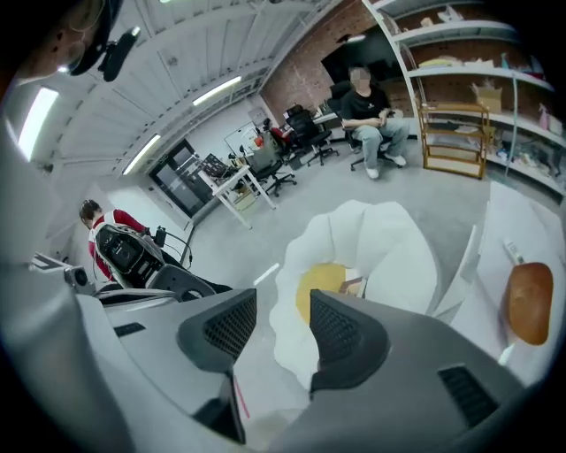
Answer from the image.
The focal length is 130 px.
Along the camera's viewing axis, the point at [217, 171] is 1.6 m out.
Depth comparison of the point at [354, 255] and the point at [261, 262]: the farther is the point at [261, 262].
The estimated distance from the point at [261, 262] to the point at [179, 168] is 5.1 m.
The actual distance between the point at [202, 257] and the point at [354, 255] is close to 2.7 m.
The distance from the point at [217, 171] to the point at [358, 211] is 1.8 m.
